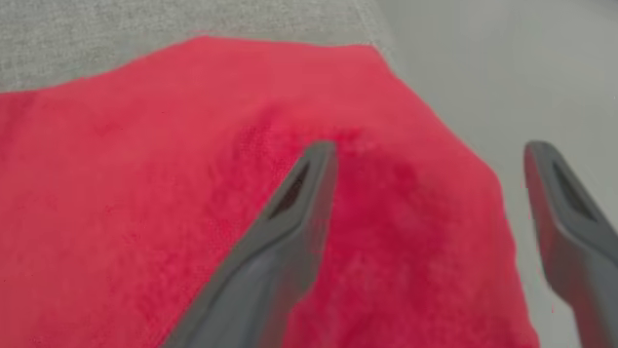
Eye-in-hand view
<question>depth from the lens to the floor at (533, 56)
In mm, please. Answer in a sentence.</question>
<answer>The floor at (533, 56) has a depth from the camera of 546 millimetres.</answer>
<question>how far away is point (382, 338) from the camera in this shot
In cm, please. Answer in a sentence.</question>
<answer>The distance between the lens and point (382, 338) is 12.5 centimetres.</answer>
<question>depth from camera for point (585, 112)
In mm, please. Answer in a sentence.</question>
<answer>From the lens, point (585, 112) is about 520 millimetres away.</answer>
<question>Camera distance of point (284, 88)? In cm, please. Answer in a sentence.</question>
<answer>The range from the camera to point (284, 88) is 14.8 centimetres.</answer>
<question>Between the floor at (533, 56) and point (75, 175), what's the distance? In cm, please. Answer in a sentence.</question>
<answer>The Euclidean distance from the floor at (533, 56) to point (75, 175) measures 54.7 centimetres.</answer>
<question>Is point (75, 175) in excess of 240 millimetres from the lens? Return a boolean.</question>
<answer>False</answer>
